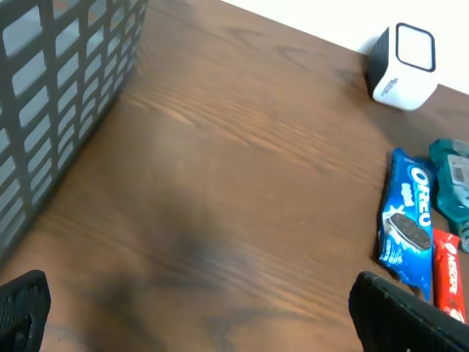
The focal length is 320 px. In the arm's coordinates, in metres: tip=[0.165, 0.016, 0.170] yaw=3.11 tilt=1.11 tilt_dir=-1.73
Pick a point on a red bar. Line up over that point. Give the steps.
Red bar: at (448, 279)
Where the gripper would land: below the image
Error right in the image ≈ 0.318 m
Error up in the image ≈ 0.083 m
Image right, in the arm's axes = (cos(yaw), sin(yaw)) = (cos(3.11), sin(3.11)) = (-1.000, 0.032)
Image up, in the arm's axes = (-sin(yaw), cos(yaw)) = (-0.032, -1.000)
Move = error right × image right + error up × image up = 0.318 × (-1.000, 0.032) + 0.083 × (-0.032, -1.000) = (-0.321, -0.073) m
New position = tip + move = (0.165, 0.016) + (-0.321, -0.073) = (-0.156, -0.057) m
Distance to move = √((-0.321)² + (-0.073)²) = 0.329 m
Already lined up (within 0.02 m)? 0.329 ≥ 0.02, so no
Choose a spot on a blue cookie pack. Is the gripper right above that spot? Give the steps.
Blue cookie pack: at (405, 217)
Where the gripper would land: below the image
Error right in the image ≈ 0.284 m
Error up in the image ≈ 0.148 m
Image right, in the arm's axes = (cos(yaw), sin(yaw)) = (cos(3.11), sin(3.11)) = (-1.000, 0.032)
Image up, in the arm's axes = (-sin(yaw), cos(yaw)) = (-0.032, -1.000)
Move = error right × image right + error up × image up = 0.284 × (-1.000, 0.032) + 0.148 × (-0.032, -1.000) = (-0.289, -0.139) m
New position = tip + move = (0.165, 0.016) + (-0.289, -0.139) = (-0.124, -0.123) m
Distance to move = √((-0.289)² + (-0.139)²) = 0.321 m
Lined up (within 0.02 m)? 0.321 ≥ 0.02, so no
